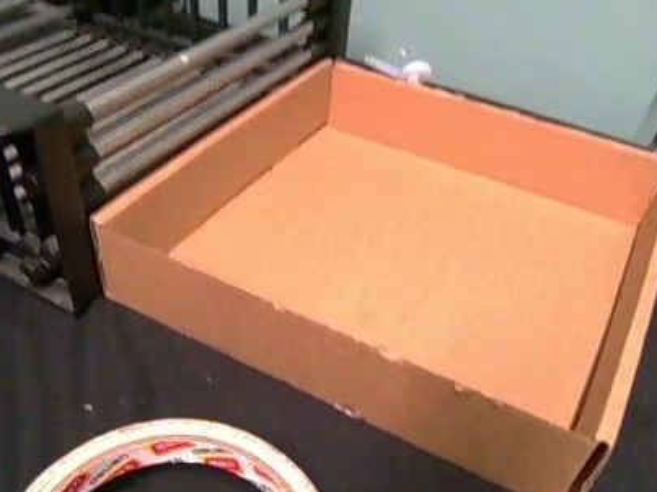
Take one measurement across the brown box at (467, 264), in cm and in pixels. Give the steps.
True span ~ 20.2 cm
Endpoints: (205, 139), (640, 348)
Span in the image = sqrt((640 - 205)**2 + (348 - 139)**2) = 483 px
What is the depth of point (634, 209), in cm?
33.3
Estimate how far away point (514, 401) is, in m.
0.245
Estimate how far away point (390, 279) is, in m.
0.294
